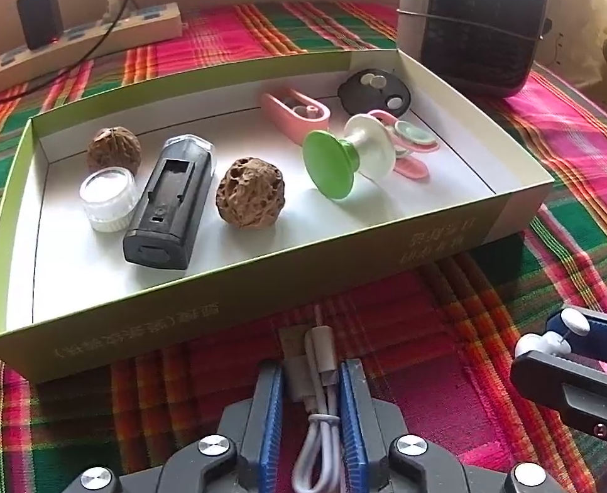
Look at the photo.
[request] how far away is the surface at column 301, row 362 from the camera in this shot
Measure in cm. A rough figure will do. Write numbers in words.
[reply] Twelve centimetres.
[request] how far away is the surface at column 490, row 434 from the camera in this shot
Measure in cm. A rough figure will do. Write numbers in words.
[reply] Eleven centimetres.
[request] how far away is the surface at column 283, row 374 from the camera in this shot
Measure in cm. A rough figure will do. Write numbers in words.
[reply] Twelve centimetres.
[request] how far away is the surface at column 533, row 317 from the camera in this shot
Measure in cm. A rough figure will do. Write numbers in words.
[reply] Fifteen centimetres.
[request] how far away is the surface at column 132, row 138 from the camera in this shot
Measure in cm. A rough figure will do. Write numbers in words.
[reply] Seventeen centimetres.
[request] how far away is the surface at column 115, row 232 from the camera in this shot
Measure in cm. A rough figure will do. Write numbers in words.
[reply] Sixteen centimetres.
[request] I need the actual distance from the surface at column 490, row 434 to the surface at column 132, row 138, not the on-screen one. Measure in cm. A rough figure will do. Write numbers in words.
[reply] Twenty centimetres.
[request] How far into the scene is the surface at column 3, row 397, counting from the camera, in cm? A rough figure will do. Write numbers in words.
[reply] Eleven centimetres.
